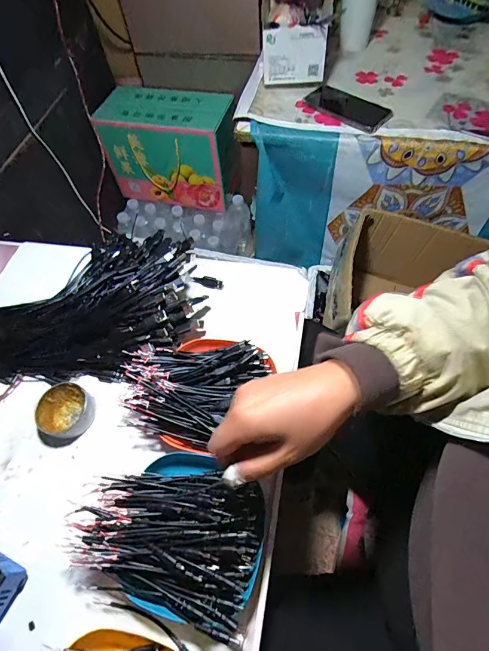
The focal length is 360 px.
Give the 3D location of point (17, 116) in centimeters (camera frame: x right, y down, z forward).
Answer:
(-42.4, -39.2, 67.2)

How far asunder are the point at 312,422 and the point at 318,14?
0.845 meters

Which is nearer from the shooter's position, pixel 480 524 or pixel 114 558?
pixel 480 524

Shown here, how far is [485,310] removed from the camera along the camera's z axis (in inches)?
12.61

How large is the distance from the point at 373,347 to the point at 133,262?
0.368 meters

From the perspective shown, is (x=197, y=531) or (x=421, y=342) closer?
(x=421, y=342)

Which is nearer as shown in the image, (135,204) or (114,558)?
(114,558)

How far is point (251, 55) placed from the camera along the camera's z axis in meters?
0.778

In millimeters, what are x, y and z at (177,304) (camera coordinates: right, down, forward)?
(-85, -26, 460)

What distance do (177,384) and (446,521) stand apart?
0.281 metres

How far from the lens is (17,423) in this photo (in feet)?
1.486

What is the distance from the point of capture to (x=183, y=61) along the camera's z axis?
33.39 inches

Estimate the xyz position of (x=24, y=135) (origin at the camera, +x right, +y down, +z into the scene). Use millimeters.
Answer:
(-426, -368, 697)

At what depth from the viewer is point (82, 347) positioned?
1.568 feet

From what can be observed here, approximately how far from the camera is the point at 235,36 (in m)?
0.766

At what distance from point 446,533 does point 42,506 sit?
40.4cm

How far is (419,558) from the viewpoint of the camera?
0.305m

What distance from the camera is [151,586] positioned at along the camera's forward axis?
0.328 m

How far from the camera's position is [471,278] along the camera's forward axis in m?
0.333

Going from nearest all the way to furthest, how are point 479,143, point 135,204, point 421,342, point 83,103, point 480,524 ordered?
point 480,524 < point 421,342 < point 479,143 < point 83,103 < point 135,204

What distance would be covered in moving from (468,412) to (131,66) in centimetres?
104.8

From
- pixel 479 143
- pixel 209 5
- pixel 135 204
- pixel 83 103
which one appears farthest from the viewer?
pixel 135 204

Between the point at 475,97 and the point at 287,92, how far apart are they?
0.354 m
